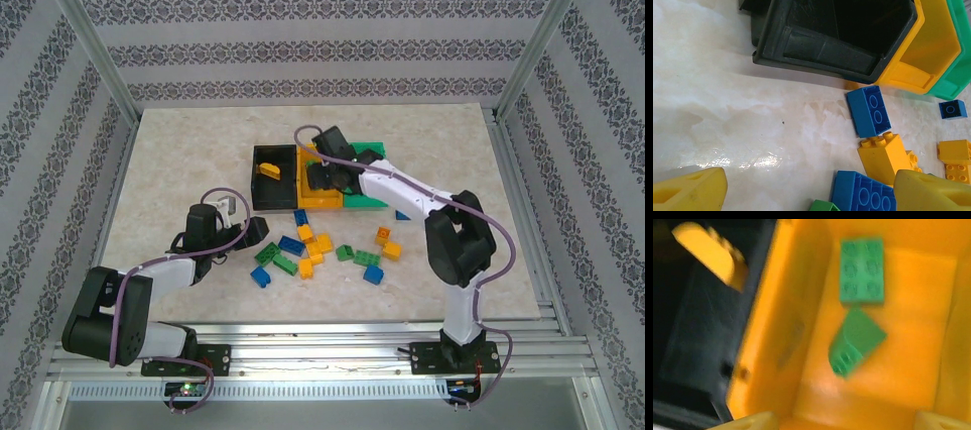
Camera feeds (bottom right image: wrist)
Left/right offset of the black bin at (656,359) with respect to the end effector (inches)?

6.0 inches to the left, approximately.

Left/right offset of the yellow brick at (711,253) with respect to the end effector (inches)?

4.0 inches to the left, approximately.

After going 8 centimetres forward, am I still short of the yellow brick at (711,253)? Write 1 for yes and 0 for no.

1

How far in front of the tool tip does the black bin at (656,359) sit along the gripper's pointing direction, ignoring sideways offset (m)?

Roughly 0.124 metres ahead of the tips.

